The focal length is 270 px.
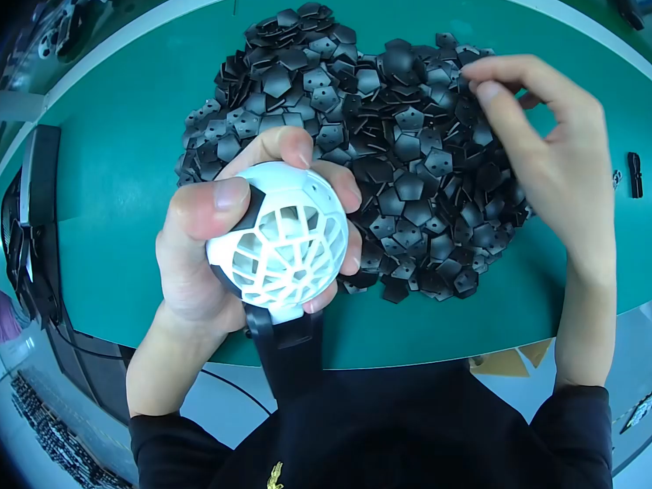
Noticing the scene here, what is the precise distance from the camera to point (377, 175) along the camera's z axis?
16.6 centimetres

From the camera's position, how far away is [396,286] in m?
0.19

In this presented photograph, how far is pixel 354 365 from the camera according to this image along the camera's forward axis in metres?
0.21

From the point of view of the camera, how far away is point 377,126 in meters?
0.16

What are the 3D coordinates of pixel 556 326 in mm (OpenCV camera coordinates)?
(221, 82, 182)

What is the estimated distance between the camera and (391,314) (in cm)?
20.0

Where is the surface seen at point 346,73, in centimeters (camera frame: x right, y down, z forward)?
(1.0, -11.5, 15.5)

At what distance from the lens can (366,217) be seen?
0.17 metres

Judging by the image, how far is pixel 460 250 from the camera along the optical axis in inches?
6.74

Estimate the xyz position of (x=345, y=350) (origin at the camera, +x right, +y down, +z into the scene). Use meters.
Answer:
(0.014, 0.088, 0.211)

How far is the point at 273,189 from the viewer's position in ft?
0.30

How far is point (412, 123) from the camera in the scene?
0.16 m

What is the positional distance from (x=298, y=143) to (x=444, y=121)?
0.12 meters
